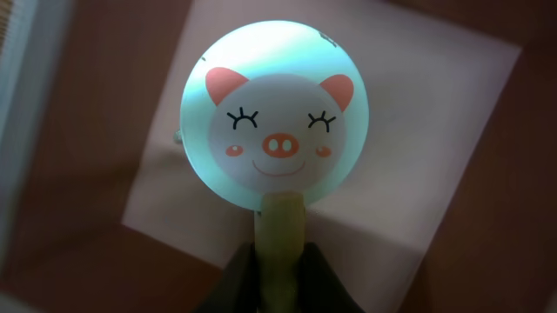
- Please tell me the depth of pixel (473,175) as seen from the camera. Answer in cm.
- 15.2 centimeters
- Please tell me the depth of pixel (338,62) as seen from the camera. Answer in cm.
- 8.0 centimeters
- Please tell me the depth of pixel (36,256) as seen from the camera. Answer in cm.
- 12.6 centimeters
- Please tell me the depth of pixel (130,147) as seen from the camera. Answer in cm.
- 16.6 centimeters
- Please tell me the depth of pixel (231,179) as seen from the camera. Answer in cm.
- 8.3 centimeters
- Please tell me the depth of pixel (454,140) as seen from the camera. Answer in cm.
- 15.9 centimeters
